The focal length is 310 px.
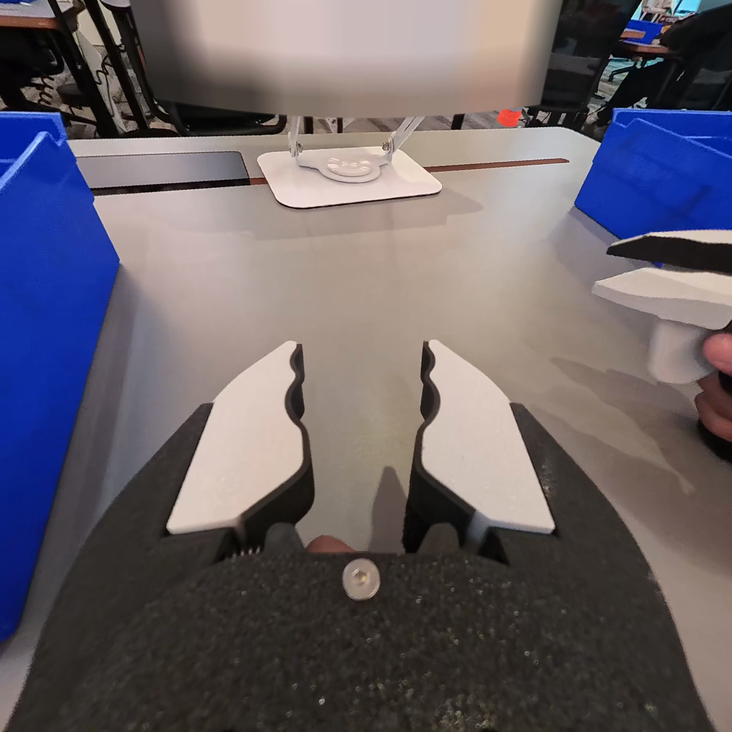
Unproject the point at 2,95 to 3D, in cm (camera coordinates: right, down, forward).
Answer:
(-208.4, -154.7, 175.8)

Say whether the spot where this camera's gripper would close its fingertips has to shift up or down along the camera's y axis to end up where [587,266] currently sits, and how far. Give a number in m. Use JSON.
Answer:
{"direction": "up", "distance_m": 0.098}

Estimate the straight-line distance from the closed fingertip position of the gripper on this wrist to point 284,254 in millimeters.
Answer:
203

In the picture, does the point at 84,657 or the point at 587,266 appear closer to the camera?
the point at 84,657

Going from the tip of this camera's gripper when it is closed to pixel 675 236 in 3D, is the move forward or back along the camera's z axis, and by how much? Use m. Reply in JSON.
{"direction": "forward", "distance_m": 0.035}

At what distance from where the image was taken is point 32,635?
0.126 metres

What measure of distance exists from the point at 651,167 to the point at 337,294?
1.188 feet

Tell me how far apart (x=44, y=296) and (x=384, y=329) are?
0.204 meters

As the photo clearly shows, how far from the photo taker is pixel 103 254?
23.9 cm

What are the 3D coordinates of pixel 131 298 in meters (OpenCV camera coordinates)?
(-0.189, -0.054, 0.248)

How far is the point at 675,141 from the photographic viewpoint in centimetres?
29.9

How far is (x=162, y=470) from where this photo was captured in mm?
71

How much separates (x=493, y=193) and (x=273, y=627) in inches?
20.25

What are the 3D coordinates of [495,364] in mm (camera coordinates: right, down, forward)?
(99, -1, 236)

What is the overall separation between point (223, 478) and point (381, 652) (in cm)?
4.6

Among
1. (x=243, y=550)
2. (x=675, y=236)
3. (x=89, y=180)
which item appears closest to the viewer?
(x=243, y=550)

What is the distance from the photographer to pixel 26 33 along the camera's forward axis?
1.389m

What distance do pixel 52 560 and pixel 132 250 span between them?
25.5 cm

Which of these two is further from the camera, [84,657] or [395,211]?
[395,211]

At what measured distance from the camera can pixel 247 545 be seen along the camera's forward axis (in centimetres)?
6.4

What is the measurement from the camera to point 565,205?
0.423m

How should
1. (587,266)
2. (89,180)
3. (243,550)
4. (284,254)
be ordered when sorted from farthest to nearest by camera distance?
(89,180)
(587,266)
(284,254)
(243,550)

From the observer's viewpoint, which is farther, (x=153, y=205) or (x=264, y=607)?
(x=153, y=205)

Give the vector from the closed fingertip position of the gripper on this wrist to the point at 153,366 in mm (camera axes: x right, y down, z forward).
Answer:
(-144, 10, 67)

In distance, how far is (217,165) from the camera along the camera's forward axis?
1.352 feet

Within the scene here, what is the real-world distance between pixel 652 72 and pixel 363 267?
4.069 m

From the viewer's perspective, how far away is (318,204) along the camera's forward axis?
0.361m
